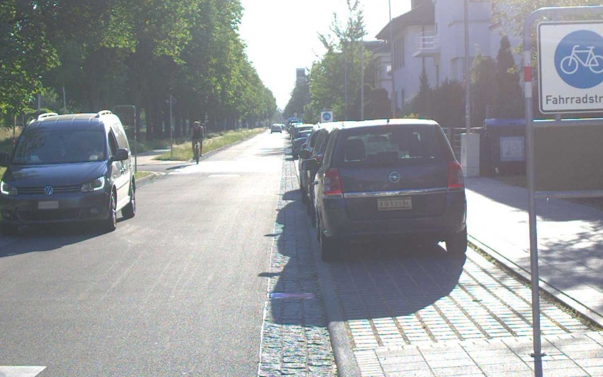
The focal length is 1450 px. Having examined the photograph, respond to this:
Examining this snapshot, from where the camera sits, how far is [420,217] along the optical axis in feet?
54.0

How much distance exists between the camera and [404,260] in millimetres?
16705

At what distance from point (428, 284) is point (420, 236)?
2.06 m

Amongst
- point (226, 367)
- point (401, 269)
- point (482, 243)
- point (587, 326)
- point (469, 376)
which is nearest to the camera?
point (469, 376)

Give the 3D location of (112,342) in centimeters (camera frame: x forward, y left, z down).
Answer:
(1087, 142, 115)

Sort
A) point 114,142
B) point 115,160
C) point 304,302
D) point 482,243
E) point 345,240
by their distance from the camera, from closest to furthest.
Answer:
point 304,302 → point 345,240 → point 482,243 → point 115,160 → point 114,142

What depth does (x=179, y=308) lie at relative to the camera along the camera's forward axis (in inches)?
513

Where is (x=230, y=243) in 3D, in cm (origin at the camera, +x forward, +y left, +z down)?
(1971, 96, 74)

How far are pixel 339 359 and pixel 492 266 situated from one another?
5905 mm

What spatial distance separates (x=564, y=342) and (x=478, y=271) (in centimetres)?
554

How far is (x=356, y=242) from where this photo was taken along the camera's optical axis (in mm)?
17181

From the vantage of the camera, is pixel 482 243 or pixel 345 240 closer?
pixel 345 240

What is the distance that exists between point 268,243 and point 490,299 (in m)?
7.01

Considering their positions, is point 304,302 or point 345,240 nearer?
point 304,302

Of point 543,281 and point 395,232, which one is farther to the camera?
point 395,232

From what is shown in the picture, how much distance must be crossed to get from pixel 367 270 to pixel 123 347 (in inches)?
226

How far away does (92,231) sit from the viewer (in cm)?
2228

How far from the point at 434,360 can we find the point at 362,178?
22.3 feet

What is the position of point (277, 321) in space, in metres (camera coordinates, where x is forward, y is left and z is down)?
(12.20, 0.20, 1.11)

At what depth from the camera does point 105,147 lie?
24.2 meters

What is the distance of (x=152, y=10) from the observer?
1783 inches

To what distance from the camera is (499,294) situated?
13.4m

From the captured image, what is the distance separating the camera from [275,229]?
2206 centimetres
